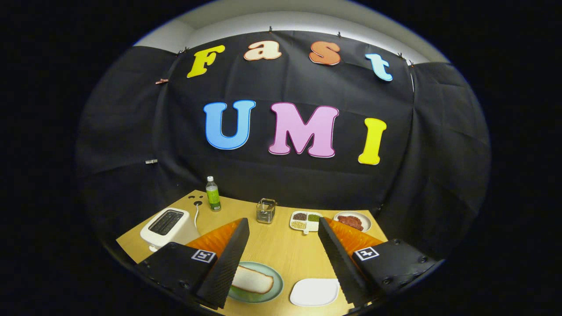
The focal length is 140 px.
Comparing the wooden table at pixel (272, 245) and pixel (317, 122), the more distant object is pixel (317, 122).
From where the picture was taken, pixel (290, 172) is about 30.4 inches away.
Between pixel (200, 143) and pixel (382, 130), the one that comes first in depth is pixel (382, 130).
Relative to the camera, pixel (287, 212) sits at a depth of 27.7 inches.
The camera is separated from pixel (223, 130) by 29.4 inches.
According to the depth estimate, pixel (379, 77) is 22.9 inches from the camera.
